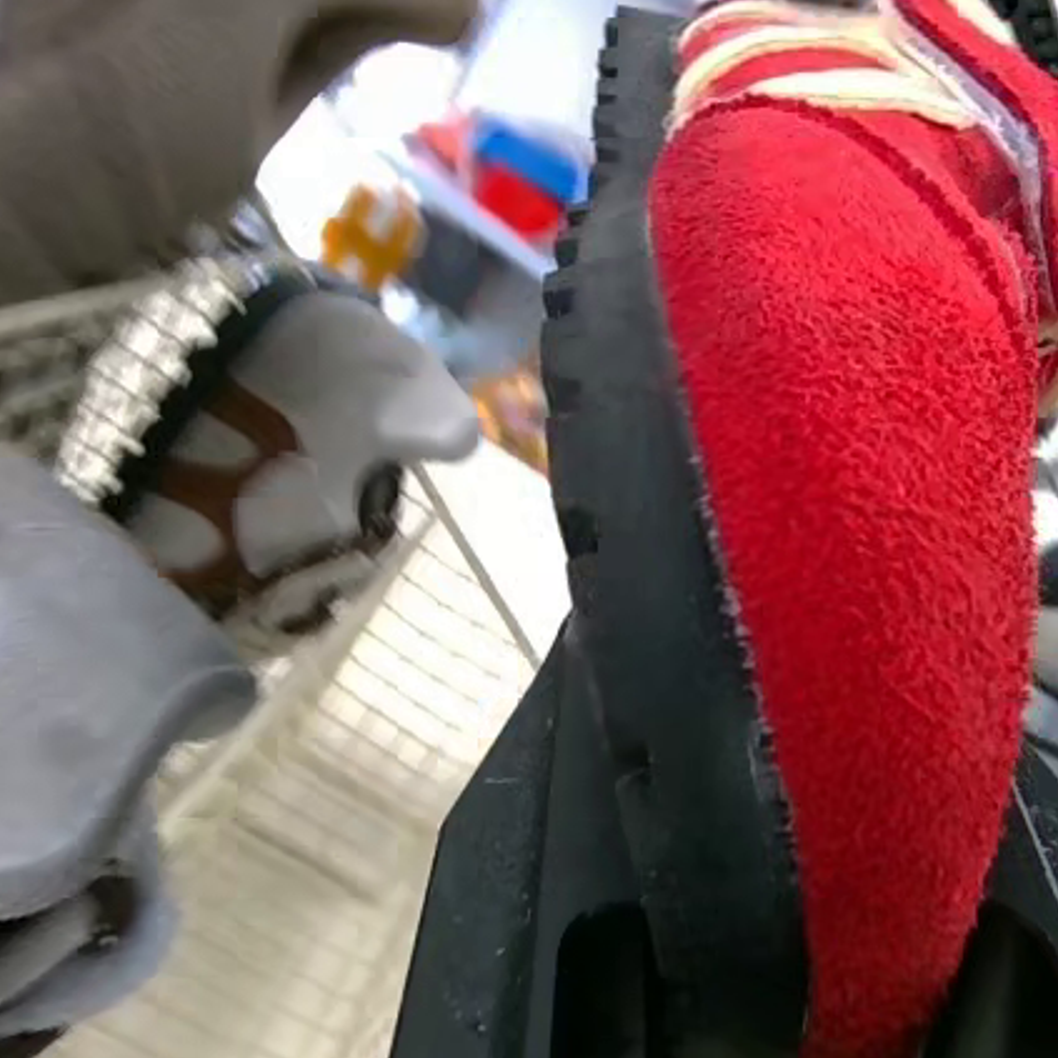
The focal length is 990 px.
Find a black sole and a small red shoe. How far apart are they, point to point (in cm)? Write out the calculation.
Black sole: at (691, 744), depth ≈ 5.8 cm
Small red shoe: at (829, 293), depth ≈ 6.2 cm
Difference across the image ≈ 2.9 cm
Depth difference = 6.2 − 5.8 = 0.4 cm
Distance = √(difference across the image² + depth difference²) = √(2.9² + 0.4²) = 2.9 cm
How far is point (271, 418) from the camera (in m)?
0.238
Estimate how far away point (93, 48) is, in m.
0.184
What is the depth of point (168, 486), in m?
0.240
